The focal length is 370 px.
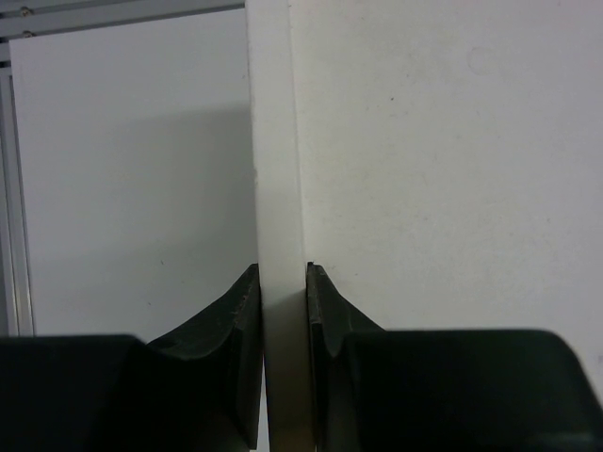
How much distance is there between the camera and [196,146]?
0.402 metres

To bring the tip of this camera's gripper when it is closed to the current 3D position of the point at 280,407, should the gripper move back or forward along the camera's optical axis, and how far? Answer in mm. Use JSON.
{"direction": "back", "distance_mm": 44}

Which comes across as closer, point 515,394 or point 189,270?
point 515,394

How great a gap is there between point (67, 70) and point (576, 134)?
1.572 ft

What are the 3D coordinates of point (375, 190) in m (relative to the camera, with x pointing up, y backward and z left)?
(0.015, -0.156, -0.030)

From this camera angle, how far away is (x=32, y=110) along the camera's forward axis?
0.406m

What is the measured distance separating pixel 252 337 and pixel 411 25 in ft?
0.496

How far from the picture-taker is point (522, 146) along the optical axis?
0.522 ft

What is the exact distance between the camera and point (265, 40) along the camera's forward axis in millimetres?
127

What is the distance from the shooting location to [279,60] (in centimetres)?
12.6

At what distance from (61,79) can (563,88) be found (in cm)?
47.1

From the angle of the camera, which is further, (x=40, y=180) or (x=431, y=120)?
(x=40, y=180)

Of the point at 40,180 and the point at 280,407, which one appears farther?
the point at 40,180

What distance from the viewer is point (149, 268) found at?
0.390 meters

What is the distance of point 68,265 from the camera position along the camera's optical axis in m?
0.391

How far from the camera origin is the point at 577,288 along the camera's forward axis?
0.156 metres

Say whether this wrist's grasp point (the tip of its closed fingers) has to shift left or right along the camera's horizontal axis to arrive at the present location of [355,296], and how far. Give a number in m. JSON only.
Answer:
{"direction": "right", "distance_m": 0.028}

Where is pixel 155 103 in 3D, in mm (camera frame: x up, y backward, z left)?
(136, -406, 165)

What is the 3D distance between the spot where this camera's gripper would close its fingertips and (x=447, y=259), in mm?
67

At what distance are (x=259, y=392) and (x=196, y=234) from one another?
0.334 metres

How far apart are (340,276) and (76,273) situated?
1.151 ft

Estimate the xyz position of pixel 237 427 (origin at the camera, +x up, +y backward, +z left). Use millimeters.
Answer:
(-37, -67, 12)

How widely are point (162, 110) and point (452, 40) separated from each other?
33.4 cm

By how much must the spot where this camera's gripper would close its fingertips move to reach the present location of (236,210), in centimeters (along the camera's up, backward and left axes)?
(3.5, -24.6, 6.6)

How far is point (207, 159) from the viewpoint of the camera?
1.314 feet

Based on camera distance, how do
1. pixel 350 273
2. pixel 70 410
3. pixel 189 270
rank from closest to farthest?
pixel 70 410, pixel 350 273, pixel 189 270

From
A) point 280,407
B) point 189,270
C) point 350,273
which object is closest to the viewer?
point 280,407
